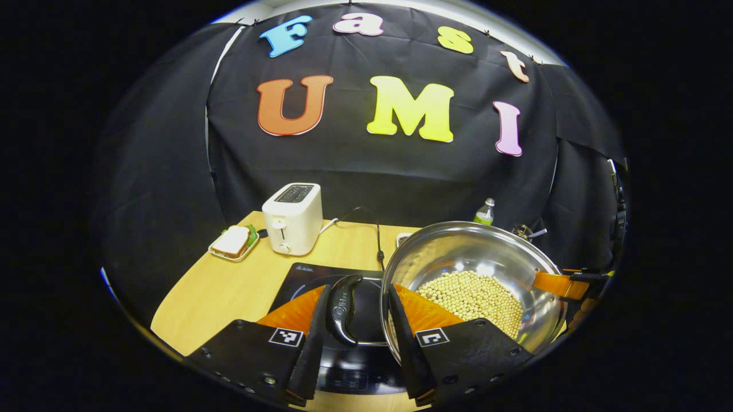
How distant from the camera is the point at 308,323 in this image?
8.2cm

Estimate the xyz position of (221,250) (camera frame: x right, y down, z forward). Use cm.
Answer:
(-38.1, 12.5, 36.5)

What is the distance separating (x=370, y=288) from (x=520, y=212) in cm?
83.8

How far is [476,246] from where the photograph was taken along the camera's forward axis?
0.23m

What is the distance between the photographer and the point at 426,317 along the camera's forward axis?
3.39 inches

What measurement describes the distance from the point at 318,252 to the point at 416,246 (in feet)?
1.15

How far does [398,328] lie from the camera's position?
83mm

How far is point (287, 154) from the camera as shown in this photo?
629mm

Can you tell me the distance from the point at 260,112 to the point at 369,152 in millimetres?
481

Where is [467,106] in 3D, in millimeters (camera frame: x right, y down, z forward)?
(421, -478, 547)

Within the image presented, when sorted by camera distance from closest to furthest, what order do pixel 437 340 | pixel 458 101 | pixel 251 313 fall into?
1. pixel 437 340
2. pixel 251 313
3. pixel 458 101

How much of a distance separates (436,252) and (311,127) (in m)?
0.63

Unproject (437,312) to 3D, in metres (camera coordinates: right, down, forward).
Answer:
(0.045, 0.073, 0.091)

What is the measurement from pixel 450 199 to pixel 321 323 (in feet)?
2.42

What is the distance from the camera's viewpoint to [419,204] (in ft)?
2.37

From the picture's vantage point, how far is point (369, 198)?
28.06 inches

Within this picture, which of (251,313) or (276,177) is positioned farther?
(276,177)

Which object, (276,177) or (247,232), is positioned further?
(276,177)

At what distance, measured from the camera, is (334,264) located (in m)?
0.45

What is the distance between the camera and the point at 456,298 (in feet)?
0.60

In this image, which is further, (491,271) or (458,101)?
(458,101)

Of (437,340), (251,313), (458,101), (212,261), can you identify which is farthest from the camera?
(458,101)

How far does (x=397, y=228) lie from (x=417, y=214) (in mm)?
152
